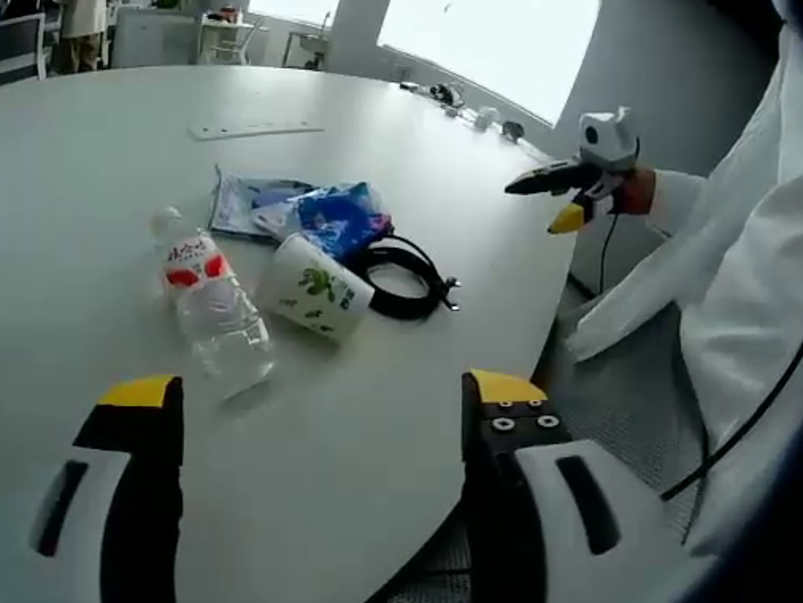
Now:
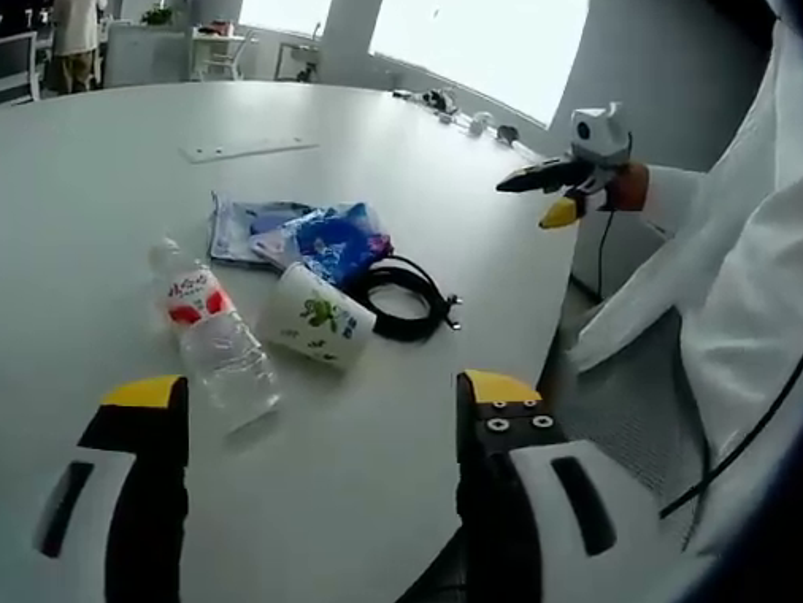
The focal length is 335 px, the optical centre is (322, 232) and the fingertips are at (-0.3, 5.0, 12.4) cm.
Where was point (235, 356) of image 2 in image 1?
[232, 319]
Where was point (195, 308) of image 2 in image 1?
[194, 272]
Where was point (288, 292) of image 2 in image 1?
[287, 262]
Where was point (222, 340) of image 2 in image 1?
[220, 304]
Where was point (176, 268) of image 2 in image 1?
[178, 235]
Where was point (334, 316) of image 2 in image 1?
[332, 286]
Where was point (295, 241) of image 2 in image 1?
[297, 215]
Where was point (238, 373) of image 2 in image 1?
[234, 337]
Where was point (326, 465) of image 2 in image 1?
[320, 437]
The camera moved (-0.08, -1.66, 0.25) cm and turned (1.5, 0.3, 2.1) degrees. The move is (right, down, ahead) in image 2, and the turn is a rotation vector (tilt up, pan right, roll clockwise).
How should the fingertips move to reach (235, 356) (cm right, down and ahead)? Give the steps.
Match in image 1: (232, 319)
Lens distortion: too large to triangulate
Depth ≈ 21.5 cm
Right of the camera ≈ -6.0 cm
Down from the camera ≈ 8.6 cm
Offset = (right, down, depth) − fingertips = (-6.0, 8.6, 21.5) − (-0.3, 5.0, 12.4) = (-5.7, 3.6, 9.1) cm
Would the fingertips close on that exact spot? no
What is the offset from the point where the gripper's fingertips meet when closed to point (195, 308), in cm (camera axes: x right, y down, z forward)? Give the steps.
Match in image 1: (194, 272)
Lens distortion: too large to triangulate
Depth ≈ 22.2 cm
Right of the camera ≈ -9.0 cm
Down from the camera ≈ 5.4 cm
Offset = (right, down, depth) − fingertips = (-9.0, 5.4, 22.2) − (-0.3, 5.0, 12.4) = (-8.7, 0.4, 9.8) cm
Would the fingertips close on that exact spot? no
